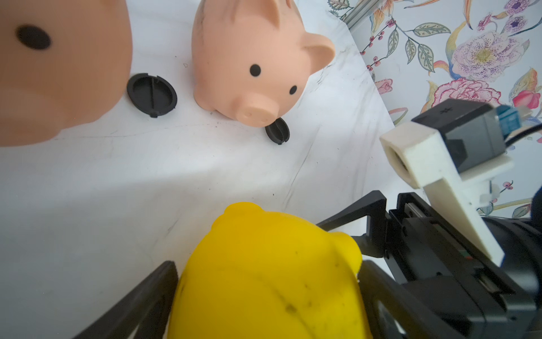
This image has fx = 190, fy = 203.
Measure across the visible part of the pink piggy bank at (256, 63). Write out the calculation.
Real size: about 10.6 cm
Edge pixels: (193, 63), (329, 63)
Apparent size = 329 - 193 = 136 px
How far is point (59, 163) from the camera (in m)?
0.113
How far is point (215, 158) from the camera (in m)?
0.176
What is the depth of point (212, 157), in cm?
17.5
